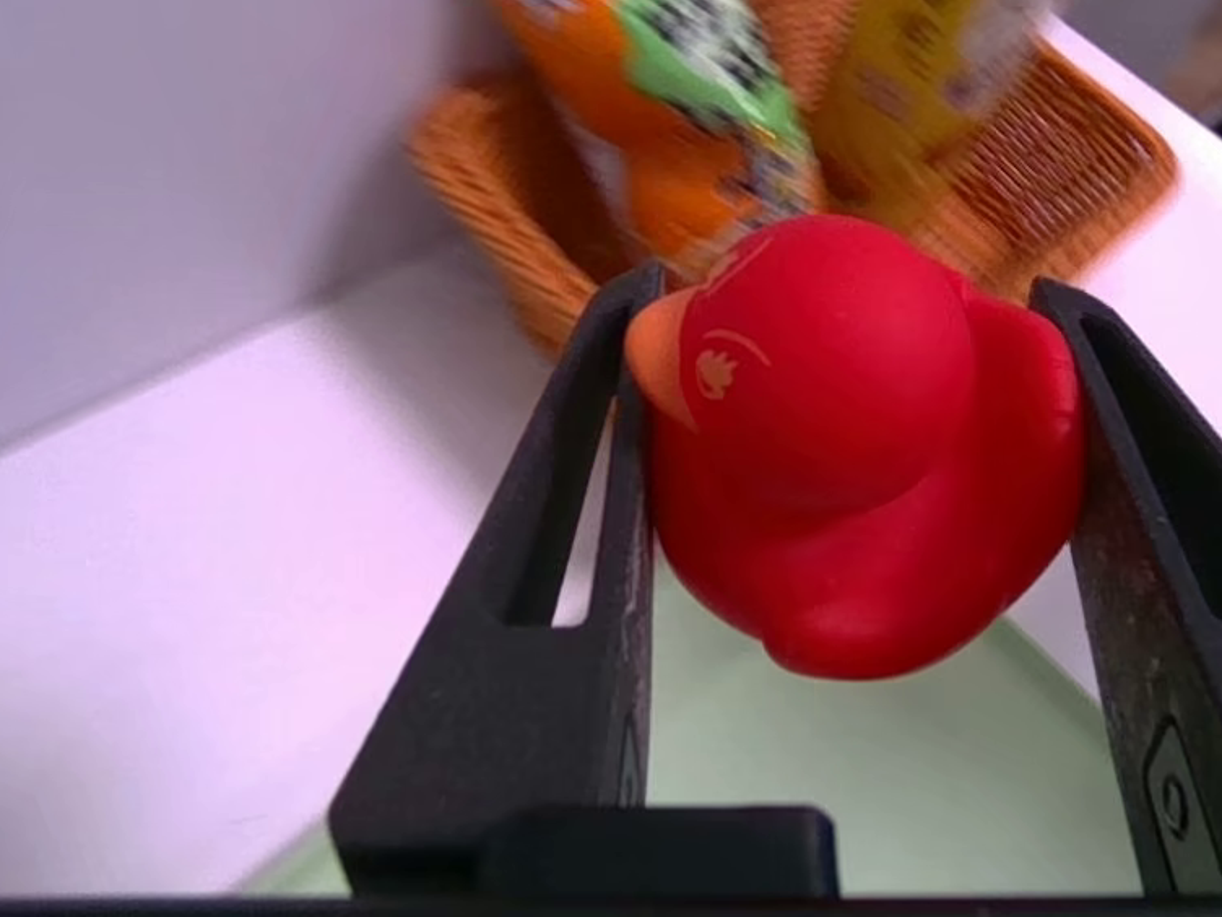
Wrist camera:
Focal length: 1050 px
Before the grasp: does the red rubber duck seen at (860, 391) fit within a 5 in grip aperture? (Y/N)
Y
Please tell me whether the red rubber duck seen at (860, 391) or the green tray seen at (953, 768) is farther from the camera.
green tray
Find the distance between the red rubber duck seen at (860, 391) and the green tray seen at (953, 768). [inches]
11.5
